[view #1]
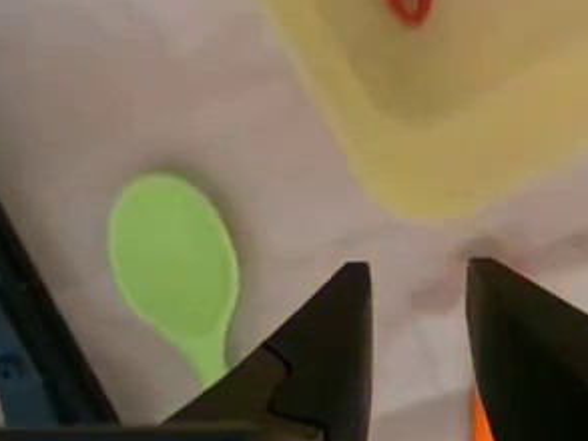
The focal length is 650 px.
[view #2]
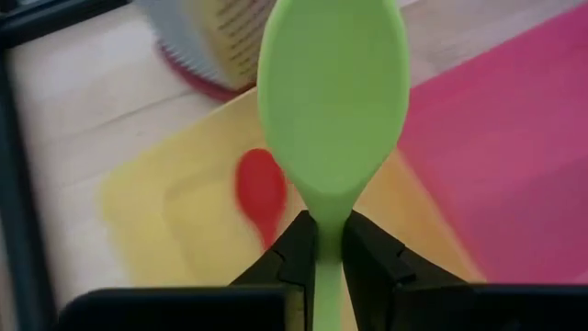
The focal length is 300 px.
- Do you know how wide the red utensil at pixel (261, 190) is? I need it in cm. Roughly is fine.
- Maybe 4 centimetres.
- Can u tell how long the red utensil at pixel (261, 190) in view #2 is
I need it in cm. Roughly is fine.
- 7 centimetres, roughly.
